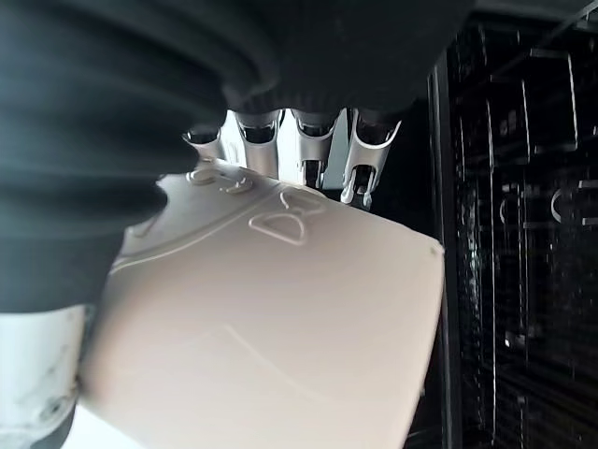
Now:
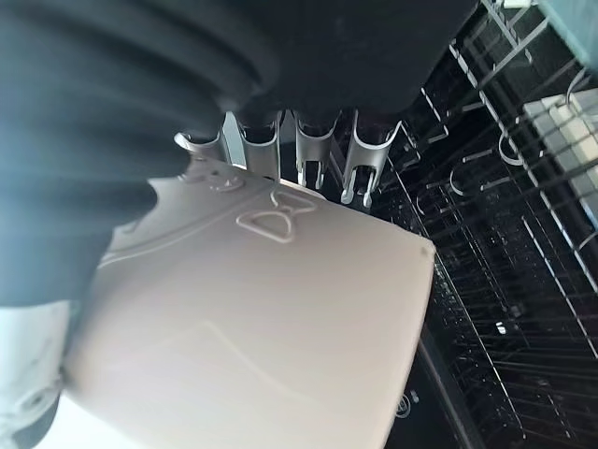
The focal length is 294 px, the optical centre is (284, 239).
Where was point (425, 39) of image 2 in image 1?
on the gripper
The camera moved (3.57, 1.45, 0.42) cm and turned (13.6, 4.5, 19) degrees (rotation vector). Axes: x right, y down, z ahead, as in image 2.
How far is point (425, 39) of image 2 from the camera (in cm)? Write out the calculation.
Same point in image 1: it moves with the camera, so can't triangulate
Estimated depth: about 6.4 cm
